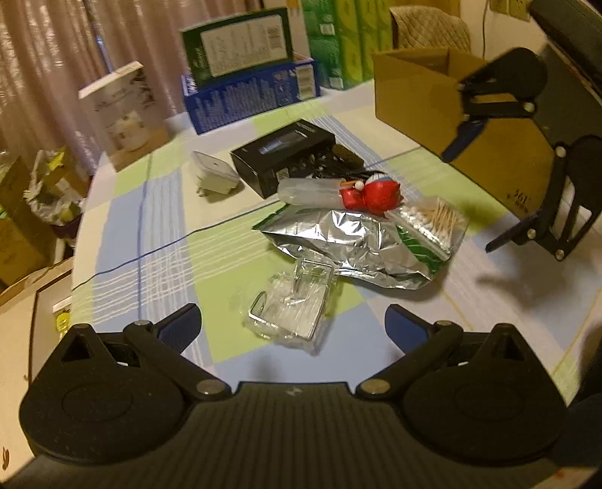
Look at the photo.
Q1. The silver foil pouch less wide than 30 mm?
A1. no

